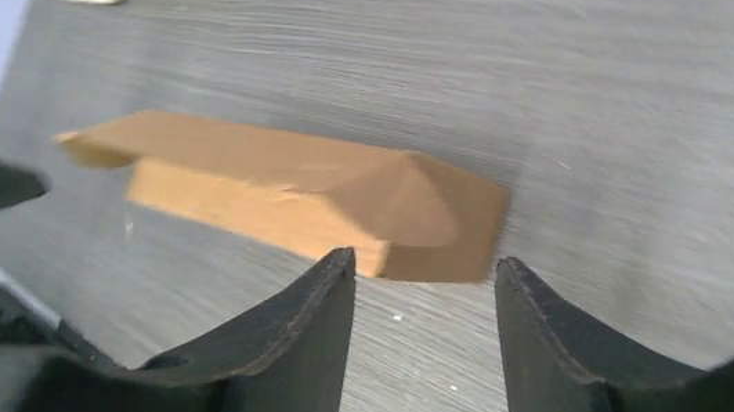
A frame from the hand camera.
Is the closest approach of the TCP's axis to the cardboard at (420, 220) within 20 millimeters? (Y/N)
N

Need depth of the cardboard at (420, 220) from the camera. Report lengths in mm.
Its depth is about 211 millimeters.

